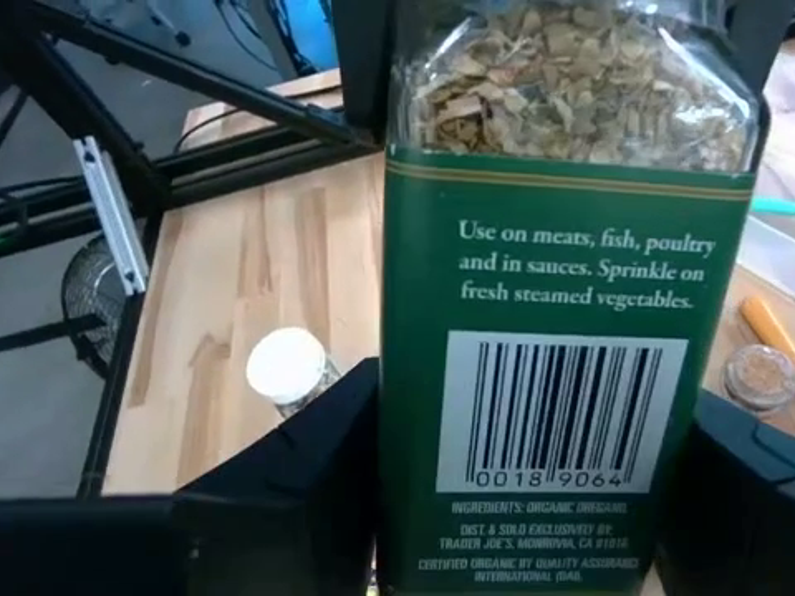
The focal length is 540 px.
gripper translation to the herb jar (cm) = 0 to the right, 3 up, 4 back
